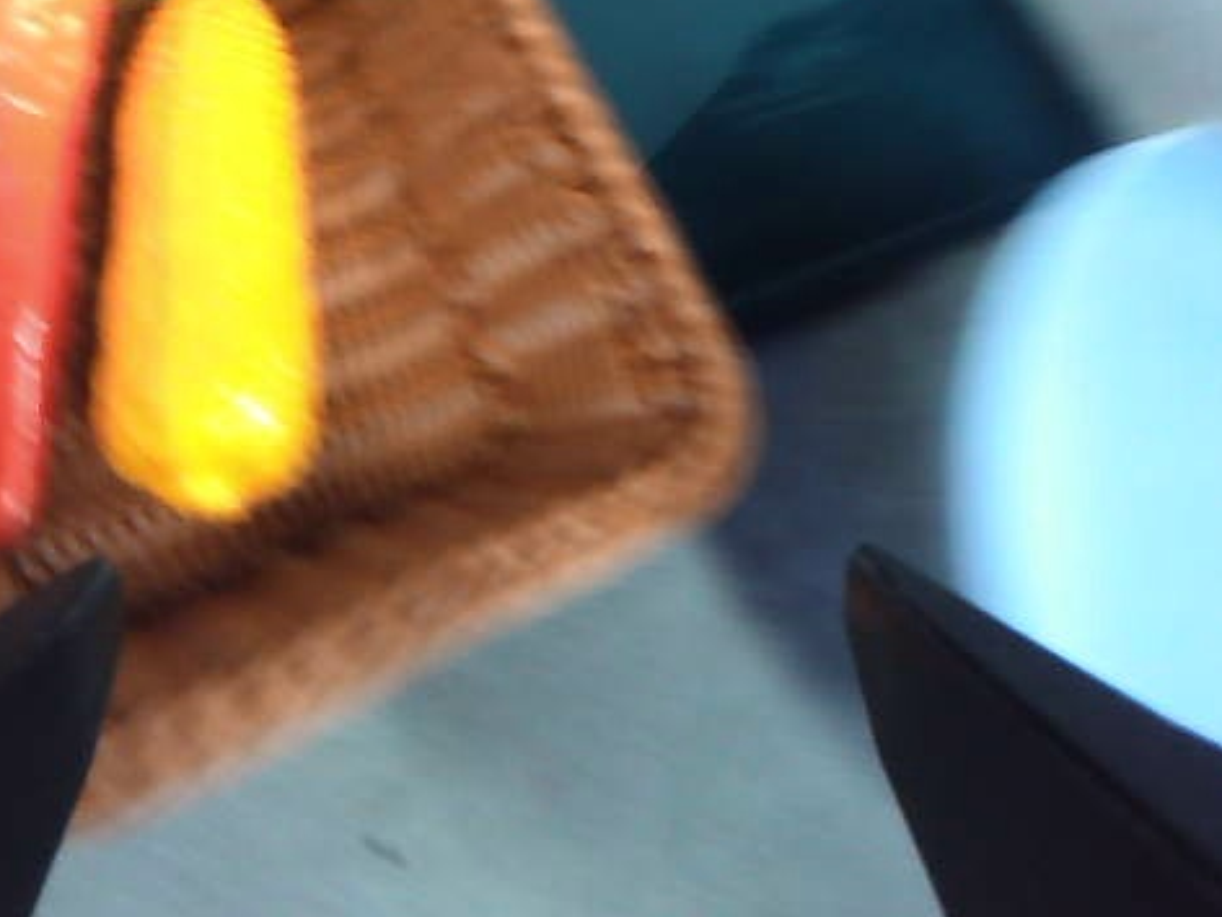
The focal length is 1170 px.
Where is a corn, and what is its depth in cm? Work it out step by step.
Location: (205, 278)
Edges: (107, 249), (311, 249)
Size in the image = 311 - 107 = 204 px
Physical size ≈ 4.6 cm
Distance = focal length * physical size / size in the image = 1170 * 4.6 / 204 = 26.4 cm
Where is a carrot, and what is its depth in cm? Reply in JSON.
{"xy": [9, 198], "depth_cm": 26.4}
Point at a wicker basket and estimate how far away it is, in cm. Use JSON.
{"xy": [495, 327], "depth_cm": 32.2}
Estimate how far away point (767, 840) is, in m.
0.310
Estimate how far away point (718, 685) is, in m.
0.323
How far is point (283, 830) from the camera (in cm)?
27.2
